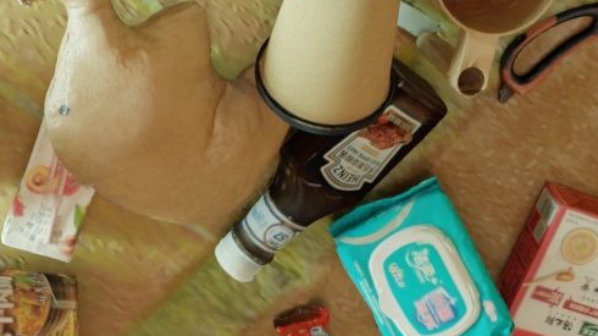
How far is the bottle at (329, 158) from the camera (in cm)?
80.4
